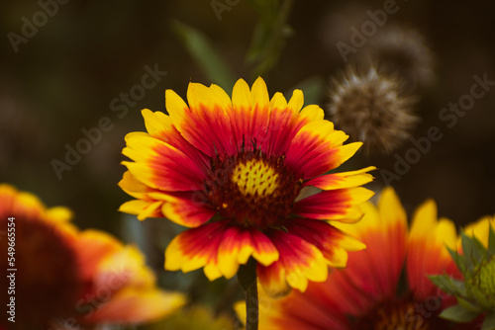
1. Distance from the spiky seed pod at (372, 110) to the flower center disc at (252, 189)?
6.4 centimeters.
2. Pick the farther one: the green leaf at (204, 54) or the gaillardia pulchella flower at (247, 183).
The green leaf.
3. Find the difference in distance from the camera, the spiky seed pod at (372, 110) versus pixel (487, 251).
4.1 centimeters.
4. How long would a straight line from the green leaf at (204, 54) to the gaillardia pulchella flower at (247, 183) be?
8.6 centimeters.
